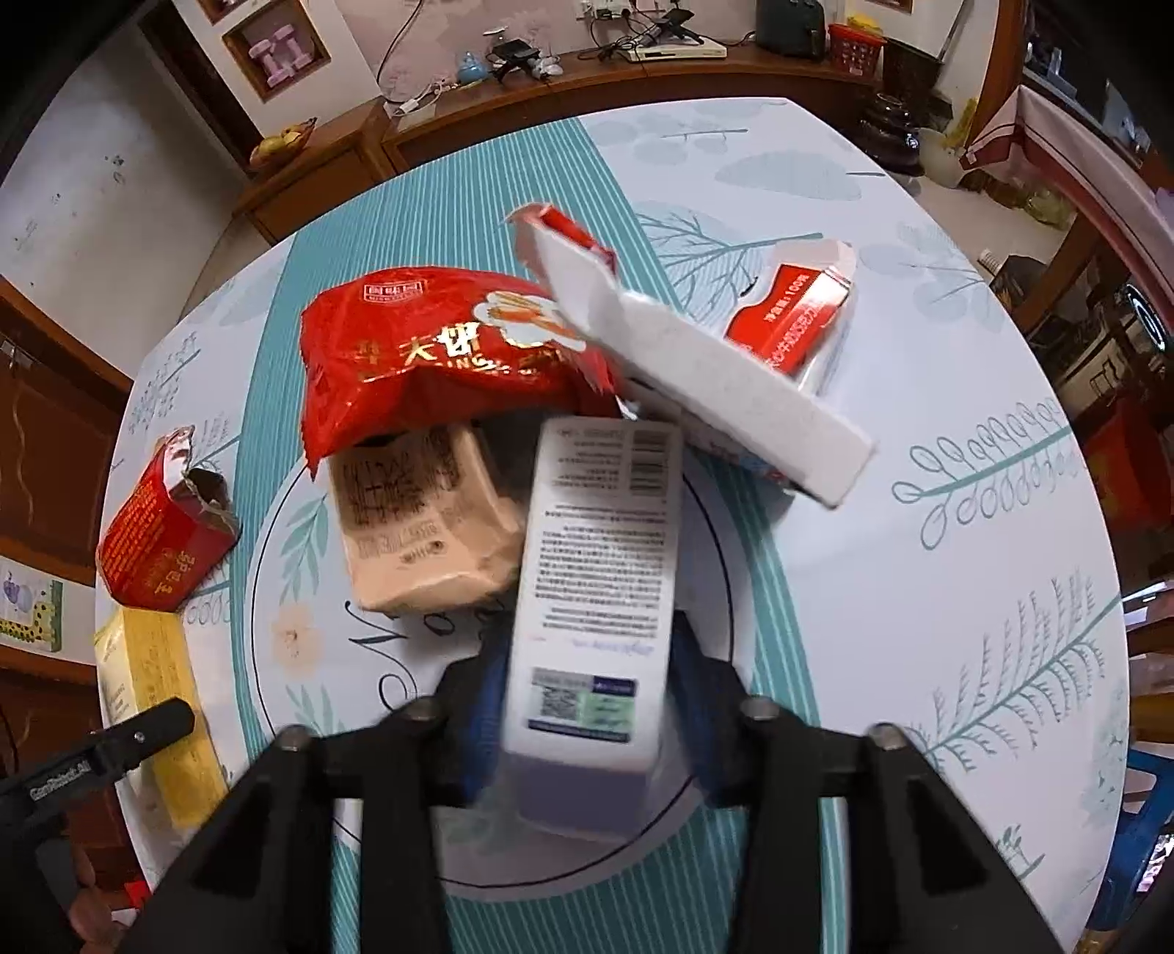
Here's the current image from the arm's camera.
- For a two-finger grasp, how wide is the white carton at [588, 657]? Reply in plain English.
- Best guess: 1.4 inches.
